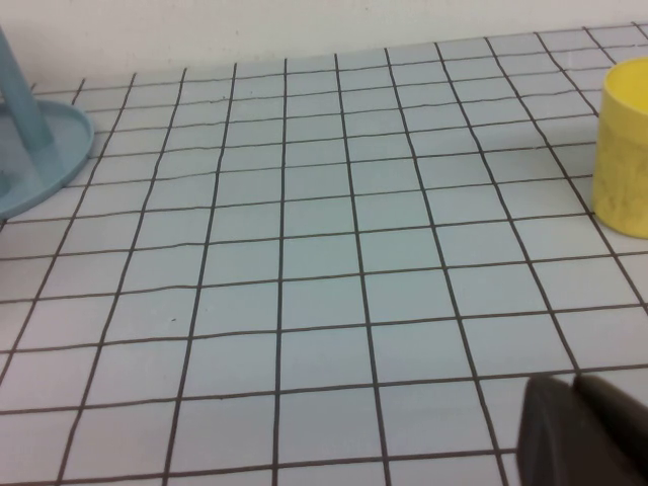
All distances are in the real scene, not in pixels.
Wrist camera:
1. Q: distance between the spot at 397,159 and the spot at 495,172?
7.3 centimetres
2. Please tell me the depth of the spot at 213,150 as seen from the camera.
49.7 centimetres
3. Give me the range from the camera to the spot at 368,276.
37.0 centimetres
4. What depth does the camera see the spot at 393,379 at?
31.1 centimetres
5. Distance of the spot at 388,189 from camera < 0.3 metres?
no
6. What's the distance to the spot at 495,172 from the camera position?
43.9 centimetres
